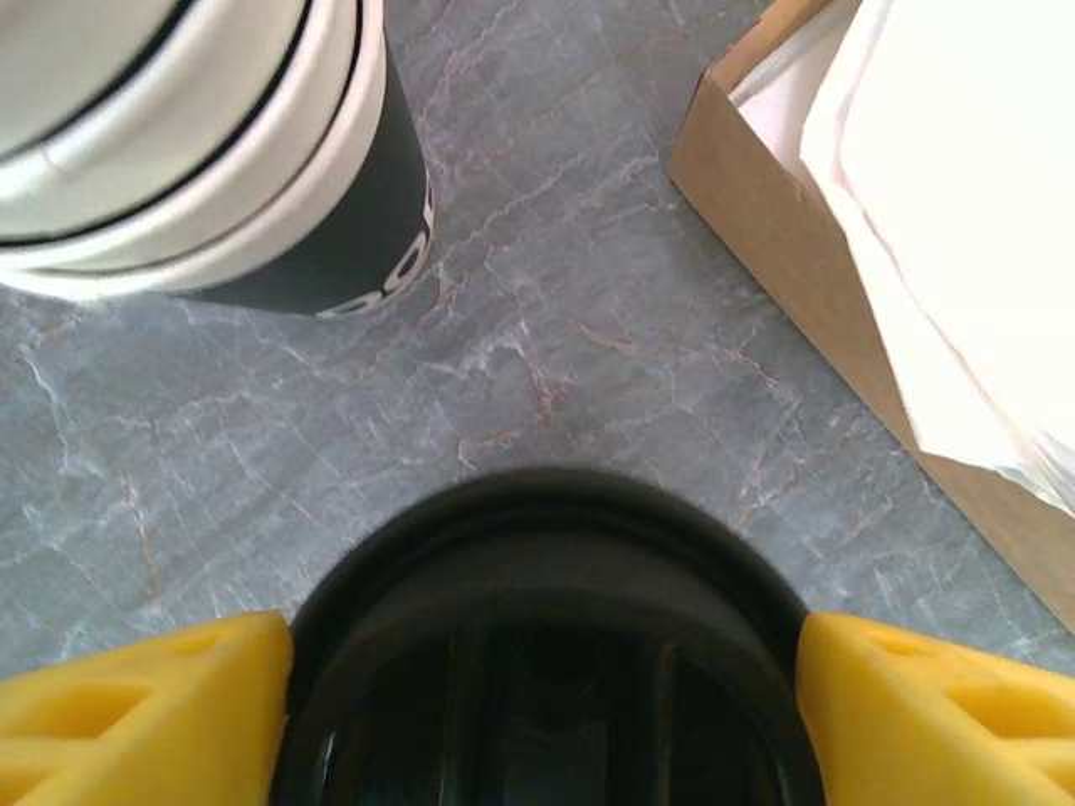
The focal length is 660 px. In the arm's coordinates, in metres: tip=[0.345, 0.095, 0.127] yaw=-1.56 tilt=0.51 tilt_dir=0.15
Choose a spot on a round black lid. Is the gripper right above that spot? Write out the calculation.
Round black lid: at (546, 554)
Spot straight below the gripper: (572, 529)
Offset right in the picture ≈ 0.001 m
Offset up in the picture ≈ 0.013 m, ignoring height (the point only appears below the landing spot because of the viewpoint)
Picture right, in the arm's axes = (cos(yaw), sin(yaw)) = (cos(-1.56), sin(-1.56)) = (0.011, -1.000)
Picture up, in the arm's axes = (-sin(yaw), cos(yaw)) = (1.000, 0.011)
Move = offset right × picture right + offset up × picture up = 0.001 × (0.011, -1.000) + 0.013 × (1.000, 0.011) = (0.013, -0.001) m
New position = tip + move = (0.345, 0.095) + (0.013, -0.001) = (0.358, 0.094) m
Distance to move = √(0.013² + (-0.001)²) = 0.013 m
Lined up (within 0.02 m)? 0.013 < 0.02, so yes
